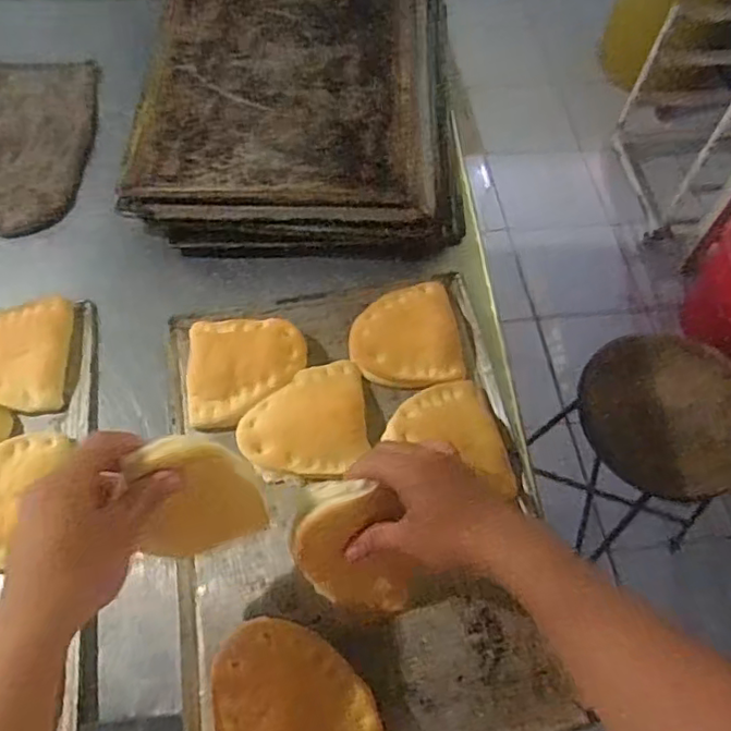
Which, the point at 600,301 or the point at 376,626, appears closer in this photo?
the point at 376,626

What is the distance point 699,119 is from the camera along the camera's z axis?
166.9cm

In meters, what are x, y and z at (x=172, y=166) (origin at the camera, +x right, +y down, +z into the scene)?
(-0.217, -0.226, 0.751)

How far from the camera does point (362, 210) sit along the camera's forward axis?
2.398 ft

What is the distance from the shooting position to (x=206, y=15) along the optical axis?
2.935 ft

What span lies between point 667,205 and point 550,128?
1.965 feet

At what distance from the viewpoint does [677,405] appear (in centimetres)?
103.5

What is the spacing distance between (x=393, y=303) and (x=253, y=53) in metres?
0.422

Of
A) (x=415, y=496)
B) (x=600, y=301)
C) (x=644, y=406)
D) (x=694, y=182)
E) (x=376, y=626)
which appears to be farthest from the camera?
(x=600, y=301)

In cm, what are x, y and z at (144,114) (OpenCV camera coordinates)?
(-26.2, -29.8, 78.9)

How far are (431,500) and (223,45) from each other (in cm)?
68.6

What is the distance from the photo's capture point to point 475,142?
81.38 inches

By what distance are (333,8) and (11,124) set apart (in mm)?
451

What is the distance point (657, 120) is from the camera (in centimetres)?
181.5

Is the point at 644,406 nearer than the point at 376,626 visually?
No

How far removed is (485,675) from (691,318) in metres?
1.528

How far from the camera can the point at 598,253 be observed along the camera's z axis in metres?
2.064

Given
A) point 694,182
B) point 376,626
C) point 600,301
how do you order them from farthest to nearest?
point 600,301, point 694,182, point 376,626

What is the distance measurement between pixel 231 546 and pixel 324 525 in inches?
5.57

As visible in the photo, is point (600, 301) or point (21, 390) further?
point (600, 301)

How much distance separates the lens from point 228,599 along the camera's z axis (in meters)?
0.582

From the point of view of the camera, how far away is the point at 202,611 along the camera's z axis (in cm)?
57.8

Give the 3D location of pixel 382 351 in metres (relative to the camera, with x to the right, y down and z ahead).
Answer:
(0.019, -0.014, 0.676)
